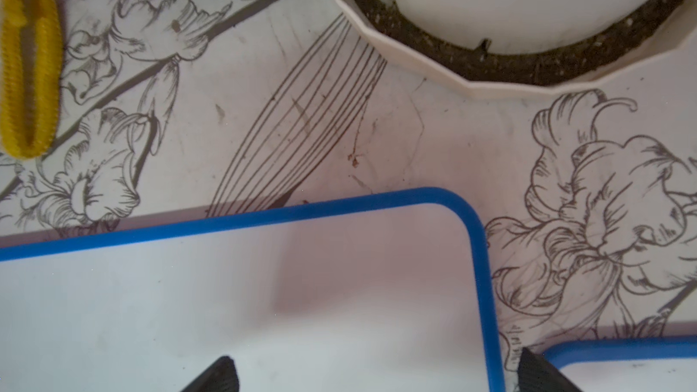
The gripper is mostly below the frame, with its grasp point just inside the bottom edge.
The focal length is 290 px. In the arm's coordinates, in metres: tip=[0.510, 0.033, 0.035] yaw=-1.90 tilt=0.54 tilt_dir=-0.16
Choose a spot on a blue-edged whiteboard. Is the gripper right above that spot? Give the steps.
Blue-edged whiteboard: at (340, 295)
Spot straight below the gripper: (384, 348)
Gap right in the image ≈ -0.018 m
Gap up in the image ≈ 0.020 m
Image right, in the arm's axes = (cos(yaw), sin(yaw)) = (cos(-1.90), sin(-1.90)) = (-0.323, -0.946)
Image up, in the arm's axes = (-sin(yaw), cos(yaw)) = (0.946, -0.323)
Move = gap right × image right + gap up × image up = -0.018 × (-0.323, -0.946) + 0.020 × (0.946, -0.323) = (0.025, 0.011) m
New position = tip + move = (0.510, 0.033) + (0.025, 0.011) = (0.535, 0.044) m
Length of the move = √(0.025² + 0.011²) = 0.027 m
Lined up (within 0.02 m)? 0.027 ≥ 0.02, so no
